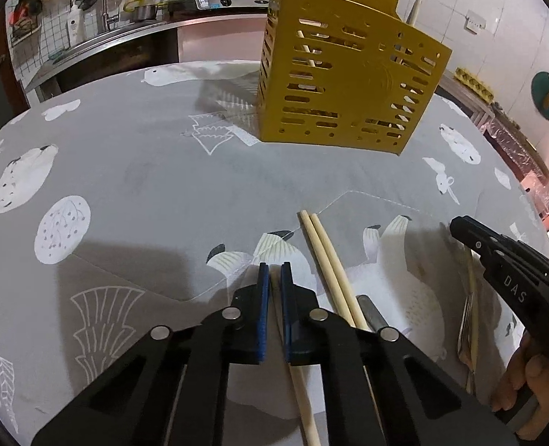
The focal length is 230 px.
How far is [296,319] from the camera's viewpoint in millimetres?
80

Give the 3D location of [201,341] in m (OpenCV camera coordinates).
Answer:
(-0.024, 0.039, 0.064)

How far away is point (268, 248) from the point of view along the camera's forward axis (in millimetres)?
134

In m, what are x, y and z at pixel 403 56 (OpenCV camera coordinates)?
(0.099, -0.126, 0.119)

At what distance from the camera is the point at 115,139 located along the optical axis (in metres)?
0.16

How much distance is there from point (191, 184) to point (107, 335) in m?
0.11

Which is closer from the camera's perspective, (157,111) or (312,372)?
(312,372)

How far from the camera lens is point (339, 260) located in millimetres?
131

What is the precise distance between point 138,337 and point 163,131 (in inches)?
6.48

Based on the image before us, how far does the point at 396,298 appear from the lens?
0.408 ft

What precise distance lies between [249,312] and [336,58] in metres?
0.16

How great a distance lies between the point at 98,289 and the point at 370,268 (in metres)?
0.17

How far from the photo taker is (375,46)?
0.12 m

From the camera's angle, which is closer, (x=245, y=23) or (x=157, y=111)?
(x=157, y=111)

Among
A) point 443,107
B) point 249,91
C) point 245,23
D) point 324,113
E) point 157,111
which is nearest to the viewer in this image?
point 324,113

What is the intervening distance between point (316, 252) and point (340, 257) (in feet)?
0.05

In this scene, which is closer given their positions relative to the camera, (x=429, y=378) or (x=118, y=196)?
(x=429, y=378)

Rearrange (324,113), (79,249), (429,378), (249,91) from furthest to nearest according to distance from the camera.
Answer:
(249,91) → (324,113) → (79,249) → (429,378)

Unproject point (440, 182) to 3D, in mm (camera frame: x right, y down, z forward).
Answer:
(178, -41, 195)

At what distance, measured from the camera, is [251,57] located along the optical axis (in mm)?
968

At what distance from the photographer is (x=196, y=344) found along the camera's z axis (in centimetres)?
6.3

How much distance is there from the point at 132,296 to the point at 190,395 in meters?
0.08

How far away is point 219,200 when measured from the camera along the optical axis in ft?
0.48
